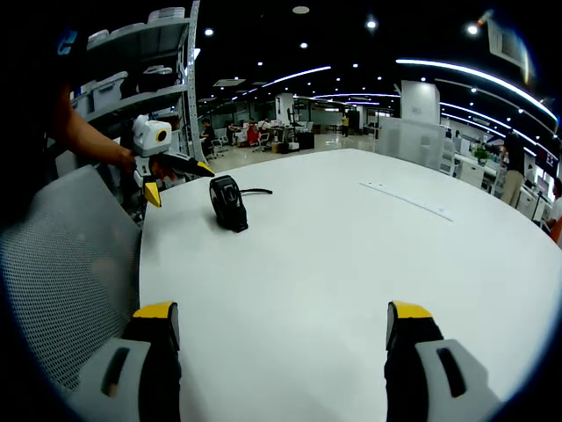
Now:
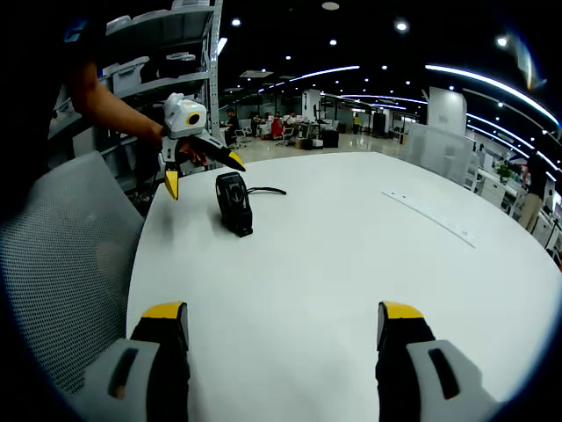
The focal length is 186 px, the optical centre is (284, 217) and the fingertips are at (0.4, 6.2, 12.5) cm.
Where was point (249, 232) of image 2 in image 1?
[246, 227]
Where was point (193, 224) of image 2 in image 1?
[190, 227]
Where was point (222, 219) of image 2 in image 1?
[217, 219]
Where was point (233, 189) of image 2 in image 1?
[227, 190]
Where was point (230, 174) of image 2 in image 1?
[223, 177]
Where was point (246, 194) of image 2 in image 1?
[239, 194]
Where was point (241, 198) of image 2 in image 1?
[235, 197]
